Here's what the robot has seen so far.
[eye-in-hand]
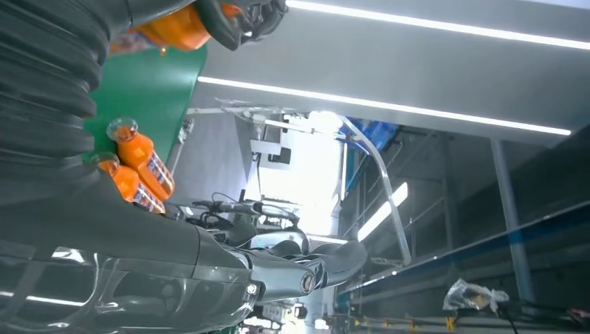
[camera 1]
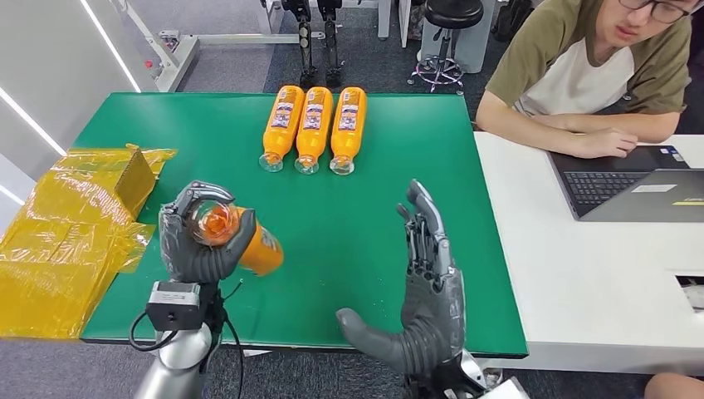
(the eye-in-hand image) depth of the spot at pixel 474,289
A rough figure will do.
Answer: 109 cm
